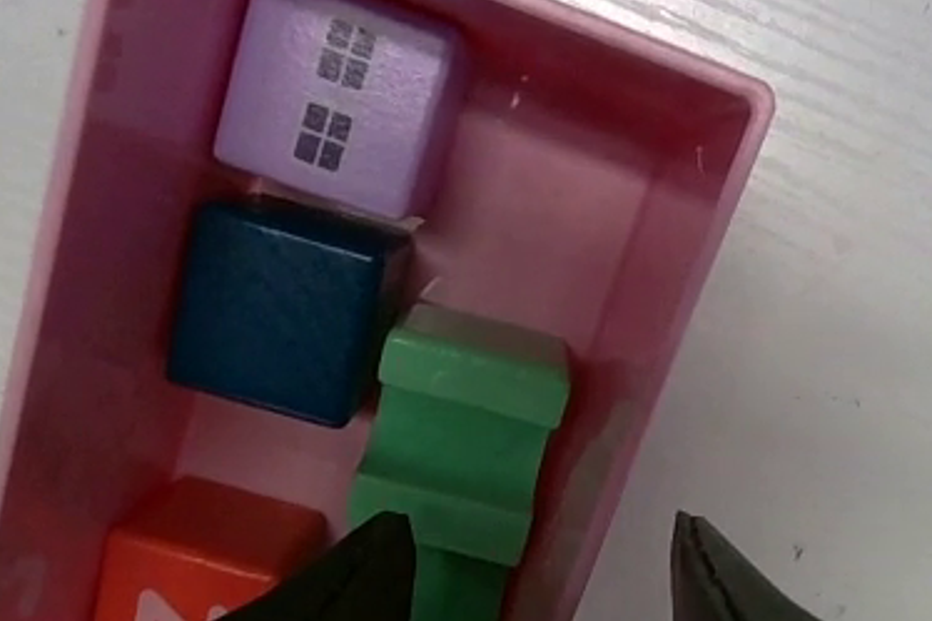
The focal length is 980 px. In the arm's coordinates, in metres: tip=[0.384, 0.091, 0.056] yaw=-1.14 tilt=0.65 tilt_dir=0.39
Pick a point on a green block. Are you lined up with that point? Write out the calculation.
Green block: pixel (457, 609)
Where the gripper would land if lowered vertically: (540, 540)
Offset right in the image: about -0.014 m
Offset up in the image: about -0.018 m
Image right, in the arm's axes = (cos(yaw), sin(yaw)) = (cos(-1.14), sin(-1.14)) = (0.418, -0.909)
Image up, in the arm's axes = (-sin(yaw), cos(yaw)) = (0.909, 0.418)
Move = offset right * image right + offset up * image up = -0.014 * (0.418, -0.909) + (-0.018) * (0.909, 0.418) = (-0.022, 0.005) m
New position = tip + move = (0.384, 0.091) + (-0.022, 0.005) = (0.362, 0.096) m
Length of the move = sqrt((-0.022)^2 + 0.005^2) = 0.023 m
Lined up (within 0.02 m)? 0.023 >= 0.02, so no
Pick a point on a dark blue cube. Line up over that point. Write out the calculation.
Dark blue cube: pixel (290, 285)
Where the gripper would land if lowered vertically: (540, 540)
Offset right in the image: about -0.038 m
Offset up in the image: about 0.037 m
Image right, in the arm's axes = (cos(yaw), sin(yaw)) = (cos(-1.14), sin(-1.14)) = (0.418, -0.909)
Image up, in the arm's axes = (-sin(yaw), cos(yaw)) = (0.909, 0.418)
Move = offset right * image right + offset up * image up = -0.038 * (0.418, -0.909) + 0.037 * (0.909, 0.418) = (0.018, 0.050) m
New position = tip + move = (0.384, 0.091) + (0.018, 0.050) = (0.402, 0.141) m
Length of the move = sqrt(0.018^2 + 0.050^2) = 0.053 m
Already lined up (within 0.02 m)? 0.053 >= 0.02, so no
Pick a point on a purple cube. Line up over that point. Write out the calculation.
Purple cube: pixel (345, 91)
Where the gripper would land if lowered vertically: (540, 540)
Offset right in the image: about -0.028 m
Offset up in the image: about 0.066 m
Image right, in the arm's axes = (cos(yaw), sin(yaw)) = (cos(-1.14), sin(-1.14)) = (0.418, -0.909)
Image up, in the arm's axes = (-sin(yaw), cos(yaw)) = (0.909, 0.418)
Move = offset right * image right + offset up * image up = -0.028 * (0.418, -0.909) + 0.066 * (0.909, 0.418) = (0.048, 0.053) m
New position = tip + move = (0.384, 0.091) + (0.048, 0.053) = (0.432, 0.144) m
Length of the move = sqrt(0.048^2 + 0.053^2) = 0.072 m
Already lined up (within 0.02 m)? 0.072 >= 0.02, so no
